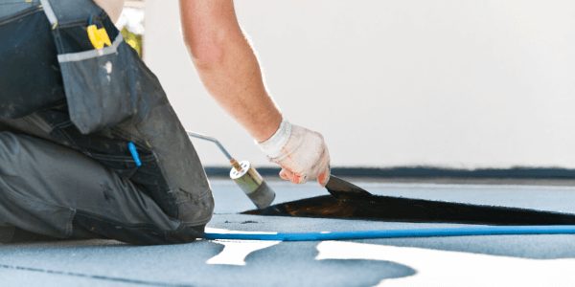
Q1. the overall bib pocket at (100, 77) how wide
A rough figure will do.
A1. Around 17 cm, I'd say.

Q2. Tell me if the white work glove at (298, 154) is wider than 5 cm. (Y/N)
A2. Y.

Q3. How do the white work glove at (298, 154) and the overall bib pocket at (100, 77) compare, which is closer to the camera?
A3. The nearer one is the overall bib pocket.

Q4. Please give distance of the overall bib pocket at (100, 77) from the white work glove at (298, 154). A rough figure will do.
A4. 41 cm or so.

